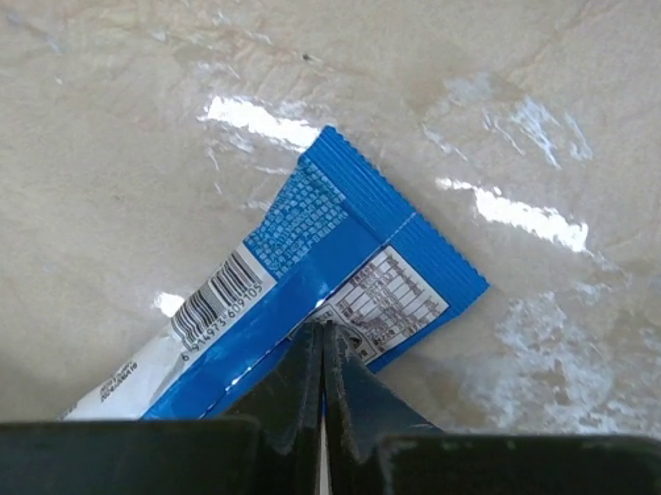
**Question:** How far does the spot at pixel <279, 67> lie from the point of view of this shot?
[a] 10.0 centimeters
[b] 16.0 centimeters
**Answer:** b

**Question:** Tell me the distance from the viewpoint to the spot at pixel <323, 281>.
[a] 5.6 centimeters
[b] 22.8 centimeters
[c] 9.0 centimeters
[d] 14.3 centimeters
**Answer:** d

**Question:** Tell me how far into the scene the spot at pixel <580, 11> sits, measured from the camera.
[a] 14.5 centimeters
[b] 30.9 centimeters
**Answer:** a

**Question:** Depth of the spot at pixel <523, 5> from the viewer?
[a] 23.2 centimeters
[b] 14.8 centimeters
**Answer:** b

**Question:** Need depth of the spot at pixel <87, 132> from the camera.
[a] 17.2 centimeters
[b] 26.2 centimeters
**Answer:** a

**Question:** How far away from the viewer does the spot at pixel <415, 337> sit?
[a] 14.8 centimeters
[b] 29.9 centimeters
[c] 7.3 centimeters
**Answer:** a

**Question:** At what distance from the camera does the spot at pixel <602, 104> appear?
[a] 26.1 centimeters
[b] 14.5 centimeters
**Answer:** b

